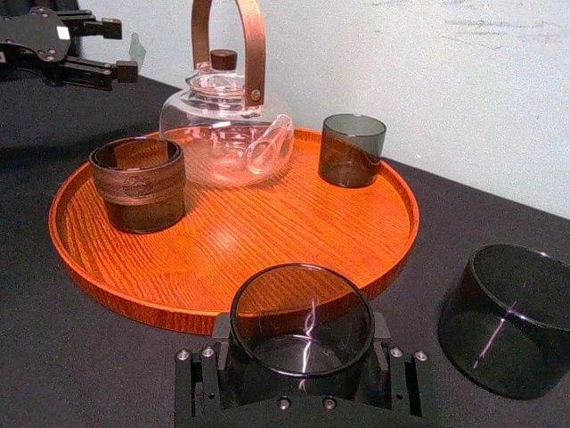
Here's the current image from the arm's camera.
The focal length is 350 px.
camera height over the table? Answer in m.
The camera is at 0.182 meters.
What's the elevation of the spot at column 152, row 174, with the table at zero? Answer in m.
It's 0.058 meters up.
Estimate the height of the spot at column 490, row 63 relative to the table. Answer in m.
Its height is 0.124 meters.
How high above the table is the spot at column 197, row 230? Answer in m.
It's 0.000 meters up.
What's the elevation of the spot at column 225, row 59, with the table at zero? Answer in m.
Its height is 0.118 meters.
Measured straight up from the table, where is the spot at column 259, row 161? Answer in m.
Its height is 0.038 meters.
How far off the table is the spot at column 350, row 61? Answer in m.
Its height is 0.102 meters.
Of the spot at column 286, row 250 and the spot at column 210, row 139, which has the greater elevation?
It's the spot at column 210, row 139.
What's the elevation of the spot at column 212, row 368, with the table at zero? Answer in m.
Its height is 0.060 meters.
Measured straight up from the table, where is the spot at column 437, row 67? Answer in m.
Its height is 0.112 meters.
